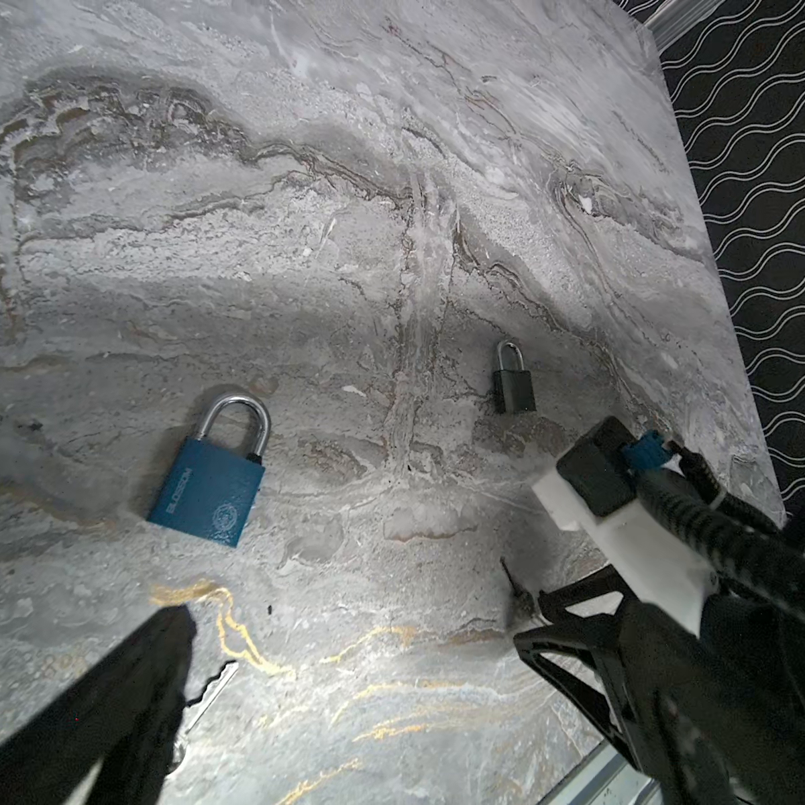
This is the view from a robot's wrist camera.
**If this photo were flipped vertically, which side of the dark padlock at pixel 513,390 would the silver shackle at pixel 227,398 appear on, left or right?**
Left

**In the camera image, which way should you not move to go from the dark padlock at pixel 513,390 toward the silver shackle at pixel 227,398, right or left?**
Right

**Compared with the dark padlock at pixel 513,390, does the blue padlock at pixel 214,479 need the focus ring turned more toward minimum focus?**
Yes

